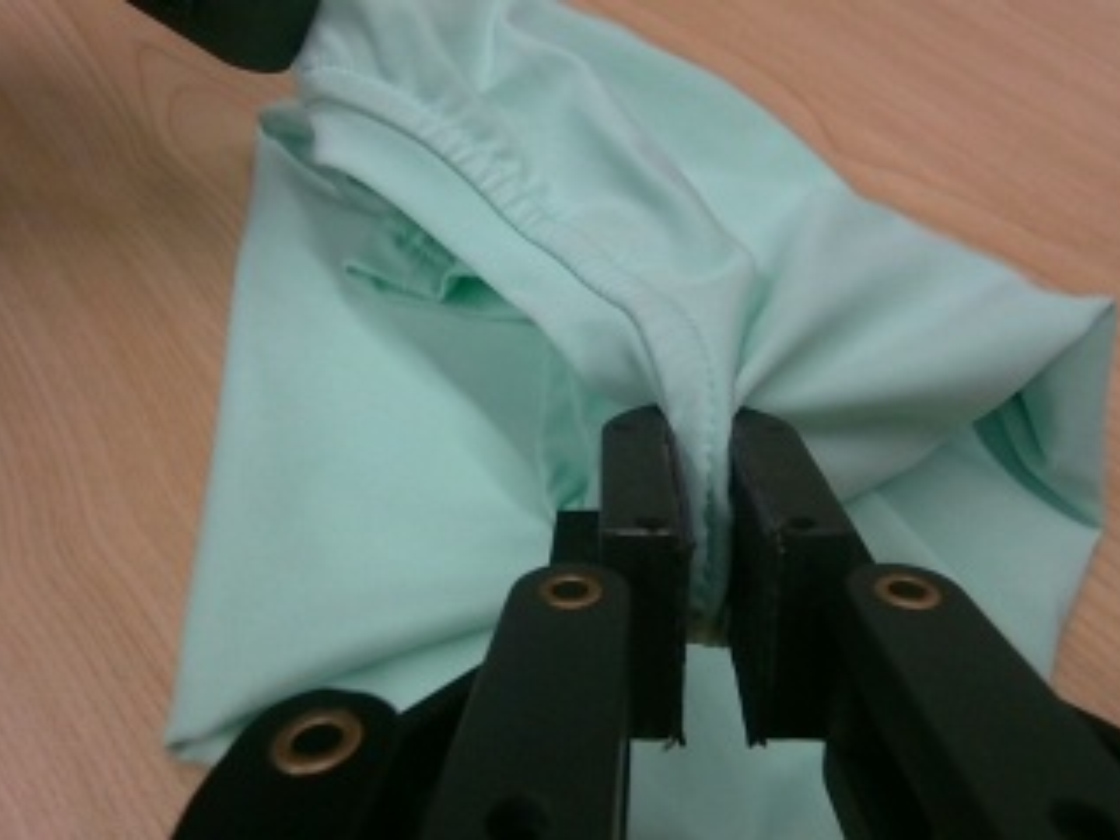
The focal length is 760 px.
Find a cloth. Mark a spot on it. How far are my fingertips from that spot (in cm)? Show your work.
Where the fingertips would meet: pixel (685, 463), depth ≈ 11.2 cm
Cloth: pixel (558, 246), depth ≈ 12.8 cm
Forward = object depth - fingertip depth = 12.8 - 11.2 = 1.6 cm
Right of the fingertips ≈ -2.0 cm
Down from the fingertips ≈ -3.6 cm
Straight-line distance = sqrt(forward^2 + right^2 + down^2) = sqrt(1.6^2 + (-2.0)^2 + (-3.6)^2) = 4.4 cm
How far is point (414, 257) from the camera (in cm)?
17.0
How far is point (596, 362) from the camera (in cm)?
11.0
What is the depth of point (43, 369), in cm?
16.8
